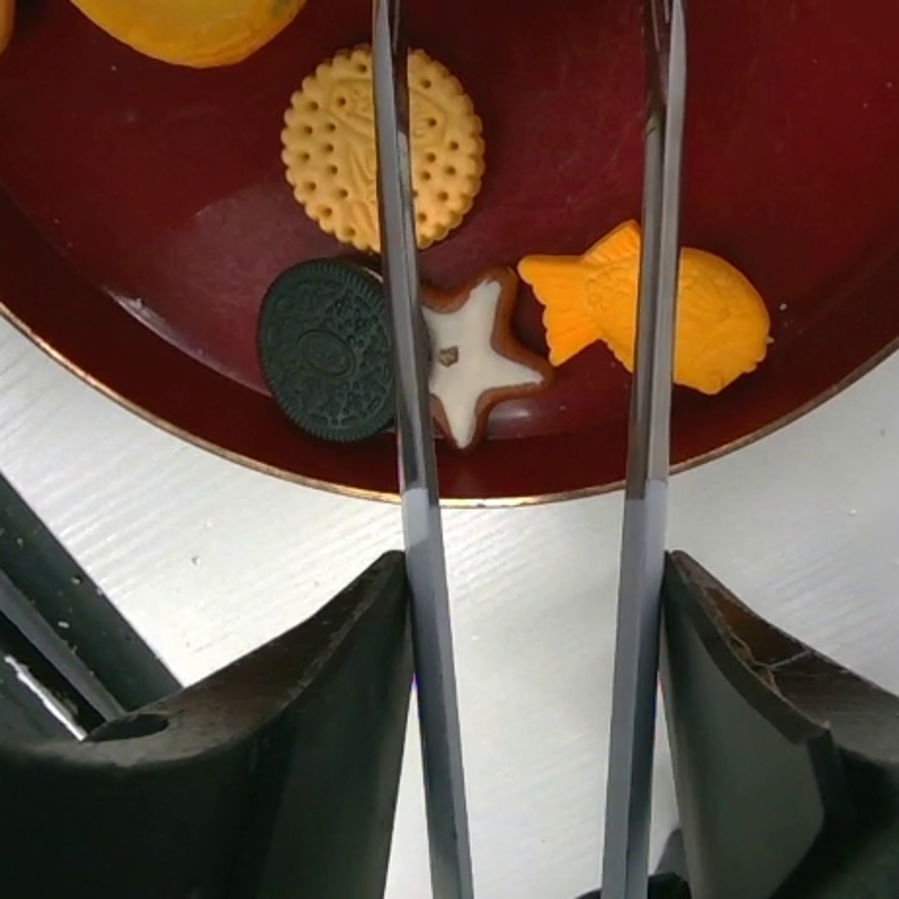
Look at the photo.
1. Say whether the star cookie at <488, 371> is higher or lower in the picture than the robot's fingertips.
In the picture, the star cookie at <488, 371> appears higher than the robot's fingertips.
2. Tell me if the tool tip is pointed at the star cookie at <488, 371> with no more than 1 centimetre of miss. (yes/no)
no
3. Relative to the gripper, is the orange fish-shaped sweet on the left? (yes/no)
no
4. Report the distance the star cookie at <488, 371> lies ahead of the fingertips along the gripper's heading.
The star cookie at <488, 371> is 7.4 centimetres ahead.
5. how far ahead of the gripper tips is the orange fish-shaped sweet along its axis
8.4 centimetres or so.
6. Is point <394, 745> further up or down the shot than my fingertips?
In the shot, point <394, 745> appears further down.
